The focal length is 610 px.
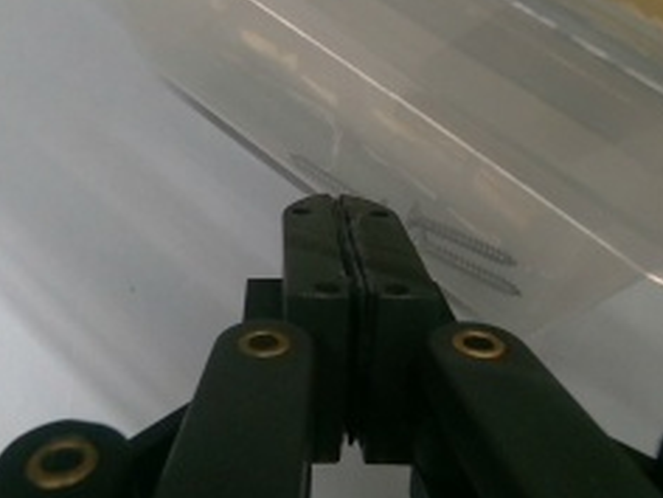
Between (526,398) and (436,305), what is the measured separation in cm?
1.8

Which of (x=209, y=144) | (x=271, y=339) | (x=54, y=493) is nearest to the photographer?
(x=54, y=493)

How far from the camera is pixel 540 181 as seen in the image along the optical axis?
16.5 centimetres

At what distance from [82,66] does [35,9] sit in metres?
0.03

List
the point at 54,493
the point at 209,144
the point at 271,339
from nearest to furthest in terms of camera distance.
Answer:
the point at 54,493 < the point at 271,339 < the point at 209,144

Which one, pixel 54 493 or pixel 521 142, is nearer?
pixel 54 493

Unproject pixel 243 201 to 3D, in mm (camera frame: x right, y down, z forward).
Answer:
(-23, -12, 156)

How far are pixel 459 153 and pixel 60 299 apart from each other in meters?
0.11

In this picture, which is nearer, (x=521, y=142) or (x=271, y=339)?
(x=271, y=339)

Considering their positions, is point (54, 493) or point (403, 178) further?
point (403, 178)

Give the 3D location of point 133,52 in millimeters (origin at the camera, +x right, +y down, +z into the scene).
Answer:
(-57, -57, 171)

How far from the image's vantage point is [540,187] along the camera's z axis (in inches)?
6.46

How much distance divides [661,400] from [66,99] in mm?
168

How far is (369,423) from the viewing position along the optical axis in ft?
0.27

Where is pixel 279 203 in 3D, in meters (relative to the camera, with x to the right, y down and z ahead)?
(-0.014, -0.012, 0.157)

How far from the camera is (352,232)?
0.10 m

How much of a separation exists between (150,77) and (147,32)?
17 millimetres

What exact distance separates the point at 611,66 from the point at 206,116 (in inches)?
4.59

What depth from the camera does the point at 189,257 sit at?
5.84 inches

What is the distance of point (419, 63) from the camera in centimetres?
17.8

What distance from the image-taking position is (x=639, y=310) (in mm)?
154

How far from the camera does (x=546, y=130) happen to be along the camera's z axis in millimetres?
171

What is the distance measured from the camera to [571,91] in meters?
0.18
